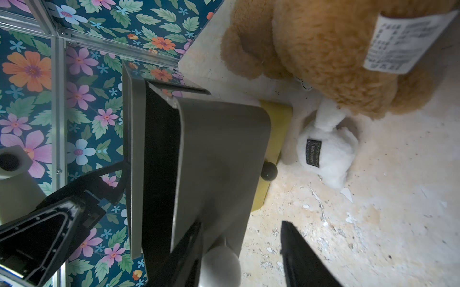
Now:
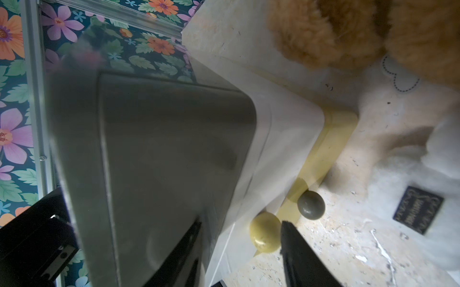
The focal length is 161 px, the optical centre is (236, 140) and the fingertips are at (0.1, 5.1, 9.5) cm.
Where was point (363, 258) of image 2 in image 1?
[306, 206]
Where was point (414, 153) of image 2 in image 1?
[312, 122]
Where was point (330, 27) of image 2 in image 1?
[251, 57]
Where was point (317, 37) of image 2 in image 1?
[244, 62]
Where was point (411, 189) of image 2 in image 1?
[309, 140]
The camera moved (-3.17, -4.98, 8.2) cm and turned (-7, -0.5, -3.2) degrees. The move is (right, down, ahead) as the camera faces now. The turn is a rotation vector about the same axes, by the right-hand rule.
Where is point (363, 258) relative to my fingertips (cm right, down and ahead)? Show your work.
Same point in image 1: (306, 206)
Lens distortion: small
Without the rotation = (306, 206) rotated by (7, 0.5, 3.2) degrees = (302, 188)
Disparity in y = 188 − 258 = -70 px
Pixels from centre = 188 − 140 = 48 px
Depth = (focal length × move down − pixels from centre × move ahead) ÷ disparity = (161 × (-4.98) − 48 × 8.2) ÷ (-70) = (-801.78 − 393.6) ÷ (-70) = -1195.38 ÷ (-70) = 17.1 cm
Right of the camera ≈ 13.4 cm
Down from the camera ≈ 11.8 cm
From the fingertips = (right, down, depth) − fingertips = (13.4, 11.8, 17.1) − (0.1, 5.1, 9.5) = (13.3, 6.7, 7.6) cm
Would closing now pinch that exact spot? no
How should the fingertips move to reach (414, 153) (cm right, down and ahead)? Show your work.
Same point in image 1: (312, 122)
Lens distortion: small
Without the rotation = (312, 122) rotated by (7, 0.5, 3.2) degrees = (317, 106)
Disparity in x = 317 − 414 = -97 px
Pixels from centre = 317 − 236 = 81 px
Depth = (focal length × move right − pixels from centre × move ahead) ÷ disparity = (161 × (-3.17) − 81 × 8.2) ÷ (-97) = (-510.37 − 664.2) ÷ (-97) = -1174.57 ÷ (-97) = 12.1 cm
Right of the camera = (x − centre x) × depth ÷ focal length = (414 − 236) × 12.1 ÷ 161 = 13.4 cm
Down from the camera = (y − centre y) × depth ÷ focal length = (153 − 140) × 12.1 ÷ 161 = 1.0 cm
From the fingertips = (right, down, depth) − fingertips = (13.4, 1.0, 12.1) − (0.1, 5.1, 9.5) = (13.3, -4.1, 2.6) cm
Would closing now pinch that exact spot? no
